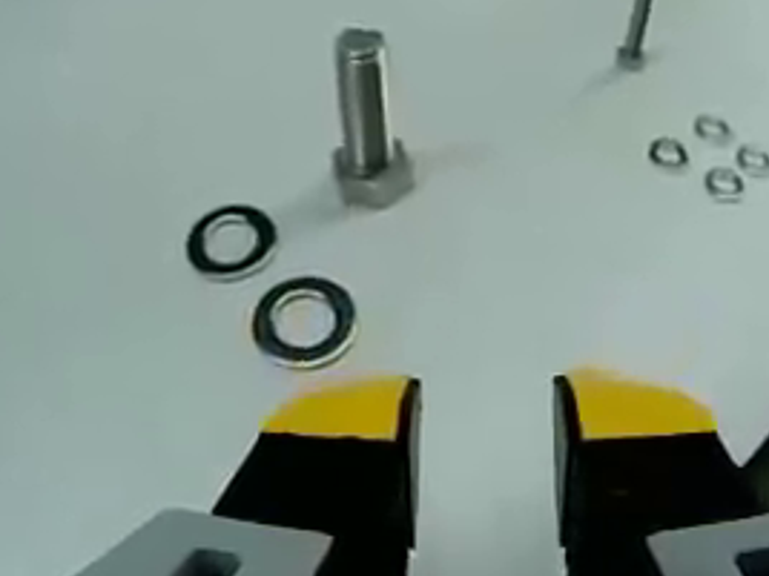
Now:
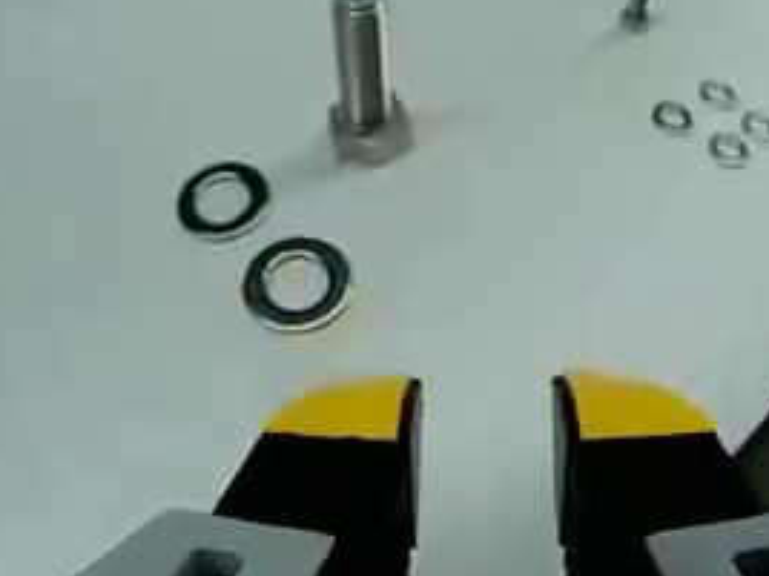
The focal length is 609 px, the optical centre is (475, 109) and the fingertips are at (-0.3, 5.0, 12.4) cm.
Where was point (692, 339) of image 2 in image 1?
[689, 366]
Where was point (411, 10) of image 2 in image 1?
[410, 53]
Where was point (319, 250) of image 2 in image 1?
[326, 290]
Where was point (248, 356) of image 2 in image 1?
[255, 390]
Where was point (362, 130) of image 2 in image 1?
[366, 173]
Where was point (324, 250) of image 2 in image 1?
[330, 290]
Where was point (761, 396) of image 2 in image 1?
[759, 422]
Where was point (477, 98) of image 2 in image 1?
[474, 137]
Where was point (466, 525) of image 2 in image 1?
[465, 555]
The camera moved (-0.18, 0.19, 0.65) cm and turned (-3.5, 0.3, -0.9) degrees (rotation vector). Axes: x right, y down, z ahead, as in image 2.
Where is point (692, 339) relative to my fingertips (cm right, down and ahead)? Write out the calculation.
Same point in image 1: (689, 366)
Lens distortion: too large to triangulate
Depth ≈ 18.3 cm
Right of the camera ≈ 7.2 cm
Down from the camera ≈ 7.7 cm
From the fingertips = (right, down, depth) - fingertips = (7.2, 7.7, 18.3) - (-0.3, 5.0, 12.4) = (7.5, 2.7, 5.9) cm
If I closed now, would that point be between the fingertips? no
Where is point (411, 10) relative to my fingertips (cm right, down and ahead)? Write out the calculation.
Same point in image 1: (410, 53)
Lens distortion: small
With the camera's turn undone = (410, 53) rotated by (3.5, -0.3, 0.9) degrees = (407, 14)
Shift in x = 407 - 411 = -4 px, too small to triangulate
Depth ≈ 31.2 cm
Right of the camera = (x - centre x) * depth / focal length = (411 - 475) * 31.2 / 609 = -3.3 cm
Down from the camera = (y - centre y) * depth / focal length = (10 - 109) * 31.2 / 609 = -5.1 cm
From the fingertips = (right, down, depth) - fingertips = (-3.3, -5.1, 31.2) - (-0.3, 5.0, 12.4) = (-3.0, -10.1, 18.8) cm
If I closed now, would that point be between the fingertips? no
